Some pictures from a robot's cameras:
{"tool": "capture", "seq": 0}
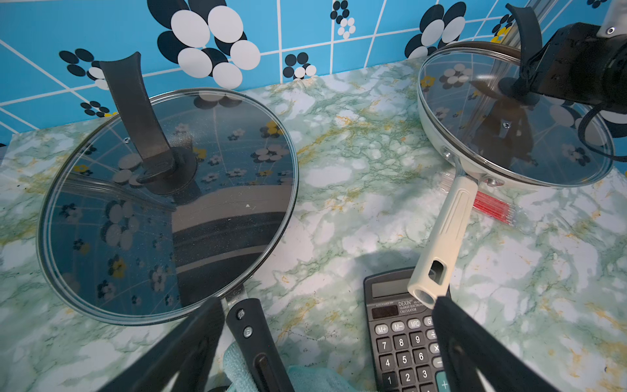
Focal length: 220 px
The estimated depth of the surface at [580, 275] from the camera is 13.4 inches.
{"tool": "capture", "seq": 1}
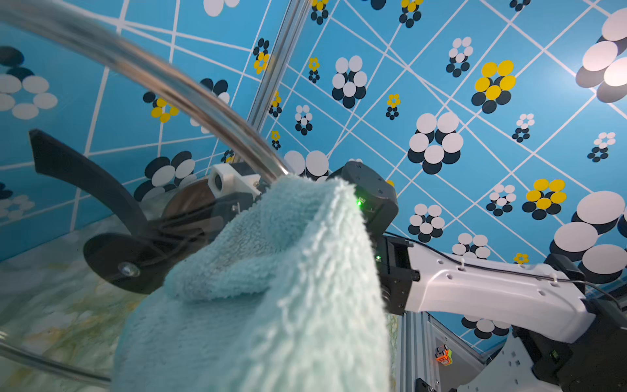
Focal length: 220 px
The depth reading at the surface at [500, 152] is 20.0 inches.
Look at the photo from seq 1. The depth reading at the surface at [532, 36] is 16.9 inches.
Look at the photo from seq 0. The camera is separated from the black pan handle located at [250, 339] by 8.5 inches.
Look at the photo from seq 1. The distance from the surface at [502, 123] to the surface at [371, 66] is 12.7 inches.
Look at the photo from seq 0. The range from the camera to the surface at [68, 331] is 11.2 inches.
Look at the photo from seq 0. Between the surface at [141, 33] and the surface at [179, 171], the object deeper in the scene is the surface at [141, 33].
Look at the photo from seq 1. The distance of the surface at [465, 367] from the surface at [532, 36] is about 31.9 inches.
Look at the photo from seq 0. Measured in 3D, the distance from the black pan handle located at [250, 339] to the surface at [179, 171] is 7.5 inches.
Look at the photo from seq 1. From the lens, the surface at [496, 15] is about 17.3 inches away.
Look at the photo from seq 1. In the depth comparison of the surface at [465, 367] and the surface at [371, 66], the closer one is the surface at [371, 66].
